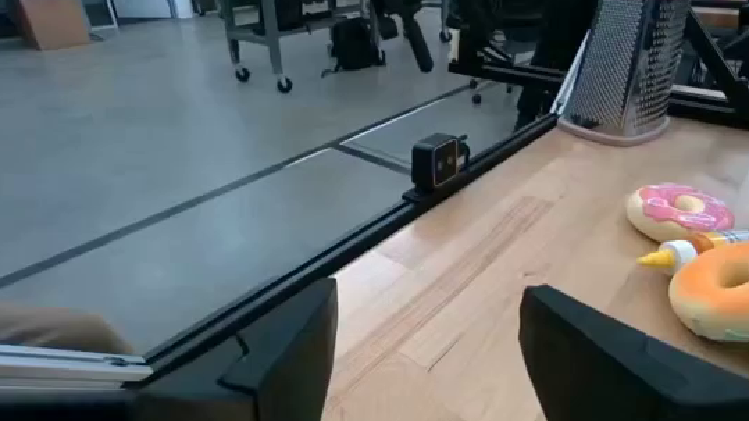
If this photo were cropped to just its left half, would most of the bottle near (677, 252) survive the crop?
no
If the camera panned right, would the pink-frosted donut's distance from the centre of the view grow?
no
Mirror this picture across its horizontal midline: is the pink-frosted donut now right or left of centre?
right
